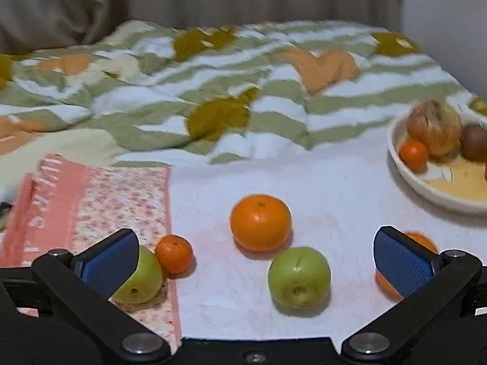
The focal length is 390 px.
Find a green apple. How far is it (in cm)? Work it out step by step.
Position in the image: (300, 272)
Opposite edges: (267, 278), (330, 278)
Apparent size = 330 − 267 = 63 px
Real size ≈ 5.1 cm
Distance = focal length × real size ÷ apparent size = 390 × 5.1 ÷ 63 = 31.6 cm
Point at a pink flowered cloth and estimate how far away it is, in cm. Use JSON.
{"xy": [68, 205], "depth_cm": 41.7}
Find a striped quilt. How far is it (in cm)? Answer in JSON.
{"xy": [151, 94], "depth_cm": 94.8}
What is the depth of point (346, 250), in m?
0.363
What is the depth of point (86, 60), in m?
1.088
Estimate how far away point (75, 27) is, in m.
1.298
